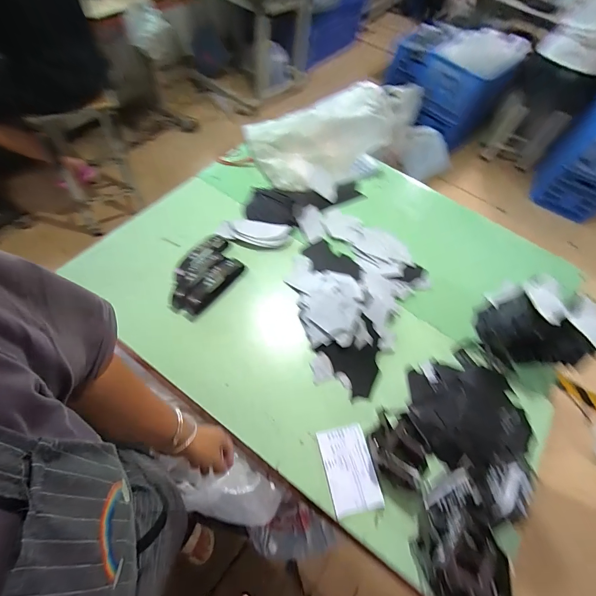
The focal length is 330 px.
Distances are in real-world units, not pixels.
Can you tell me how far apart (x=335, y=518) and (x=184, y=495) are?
0.310 metres

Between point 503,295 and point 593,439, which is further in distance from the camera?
point 593,439

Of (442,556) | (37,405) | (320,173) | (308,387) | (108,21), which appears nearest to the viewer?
(37,405)

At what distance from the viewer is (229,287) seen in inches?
34.04

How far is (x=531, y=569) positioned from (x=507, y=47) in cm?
261.2

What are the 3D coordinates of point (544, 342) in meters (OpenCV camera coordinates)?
(0.584, 0.105, 0.801)

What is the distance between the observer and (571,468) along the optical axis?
1.553 meters

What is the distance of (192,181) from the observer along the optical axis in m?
1.060

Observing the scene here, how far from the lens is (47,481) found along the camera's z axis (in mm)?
187

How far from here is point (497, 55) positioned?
6.454ft

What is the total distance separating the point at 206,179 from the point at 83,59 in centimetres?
56.8

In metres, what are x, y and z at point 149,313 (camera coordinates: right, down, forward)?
(-0.358, 0.036, 0.798)

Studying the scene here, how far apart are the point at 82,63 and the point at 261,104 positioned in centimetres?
140.4

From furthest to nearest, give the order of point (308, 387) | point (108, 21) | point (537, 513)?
point (537, 513), point (108, 21), point (308, 387)

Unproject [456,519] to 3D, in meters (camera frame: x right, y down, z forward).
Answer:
(0.271, 0.381, 0.577)

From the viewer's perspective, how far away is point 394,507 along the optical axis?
67.2 centimetres

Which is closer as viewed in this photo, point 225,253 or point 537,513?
point 225,253

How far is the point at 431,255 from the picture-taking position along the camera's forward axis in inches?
54.53

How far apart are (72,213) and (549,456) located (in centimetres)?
254.0

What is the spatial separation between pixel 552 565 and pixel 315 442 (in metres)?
1.448

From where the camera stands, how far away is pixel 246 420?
2.348 ft

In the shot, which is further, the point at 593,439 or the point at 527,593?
the point at 593,439

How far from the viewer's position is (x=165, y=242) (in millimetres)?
900
